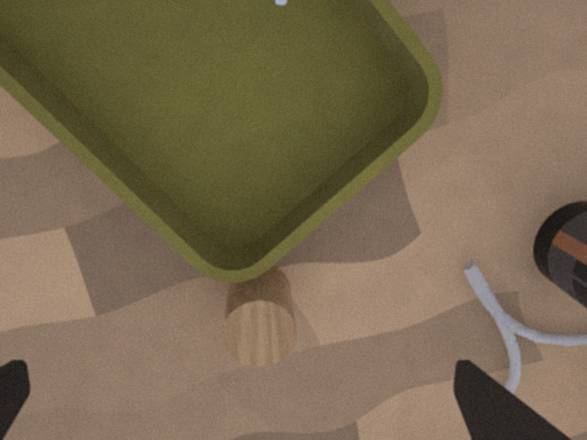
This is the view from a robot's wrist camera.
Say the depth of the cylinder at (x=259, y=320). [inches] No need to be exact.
about 9 inches

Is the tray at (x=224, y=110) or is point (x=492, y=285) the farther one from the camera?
point (x=492, y=285)

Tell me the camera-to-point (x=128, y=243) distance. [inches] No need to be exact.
about 10 inches

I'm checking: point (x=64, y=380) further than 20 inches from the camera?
no

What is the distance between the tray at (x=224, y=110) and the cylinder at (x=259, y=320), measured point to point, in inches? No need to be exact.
about 4 inches

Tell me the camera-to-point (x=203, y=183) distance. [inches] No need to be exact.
about 10 inches

